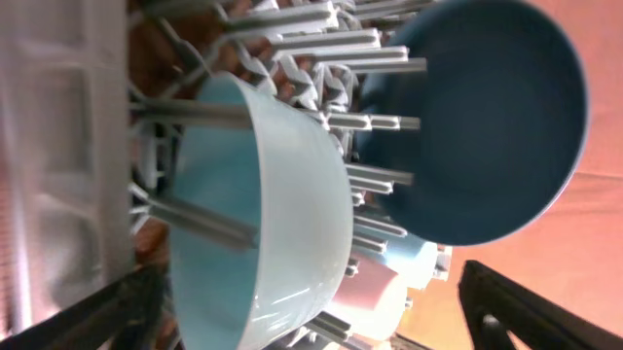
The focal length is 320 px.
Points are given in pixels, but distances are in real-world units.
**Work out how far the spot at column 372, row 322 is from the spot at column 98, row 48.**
25.4 cm.

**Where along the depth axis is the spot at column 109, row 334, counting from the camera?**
7.4 cm.

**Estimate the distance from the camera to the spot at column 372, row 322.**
25.3 cm.

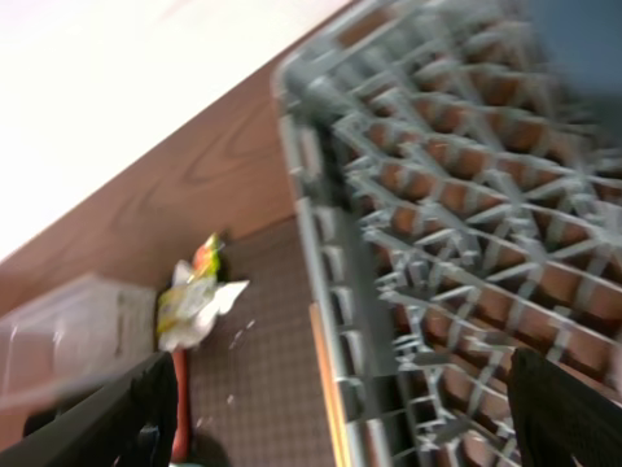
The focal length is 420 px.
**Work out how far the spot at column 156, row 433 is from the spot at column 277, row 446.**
41.4 cm.

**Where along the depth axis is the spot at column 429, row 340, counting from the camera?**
37.3 cm.

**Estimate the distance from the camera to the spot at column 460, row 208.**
38.0 cm.

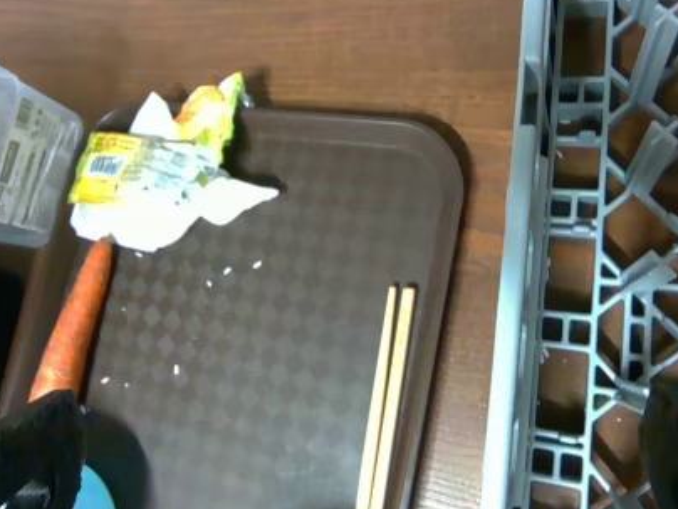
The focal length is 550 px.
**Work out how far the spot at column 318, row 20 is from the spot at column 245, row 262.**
18.2 cm.

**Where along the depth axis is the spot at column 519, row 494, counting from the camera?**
23.2 cm.

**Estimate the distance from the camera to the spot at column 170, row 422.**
36.8 cm.

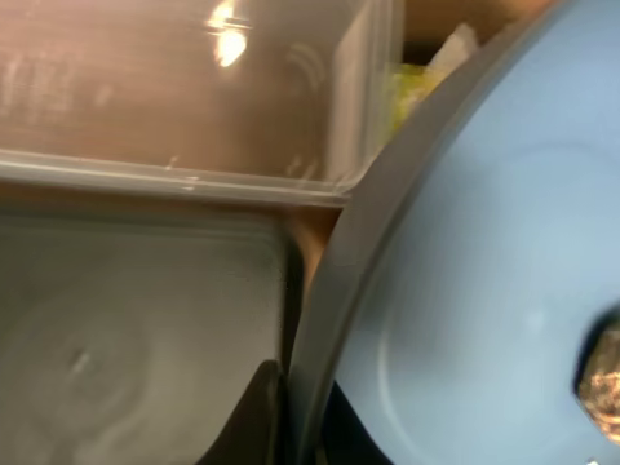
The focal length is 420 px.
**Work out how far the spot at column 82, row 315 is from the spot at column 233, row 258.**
9.9 cm.

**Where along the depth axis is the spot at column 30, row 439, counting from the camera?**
24.5 cm.

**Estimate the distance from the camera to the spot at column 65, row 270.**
25.4 cm.

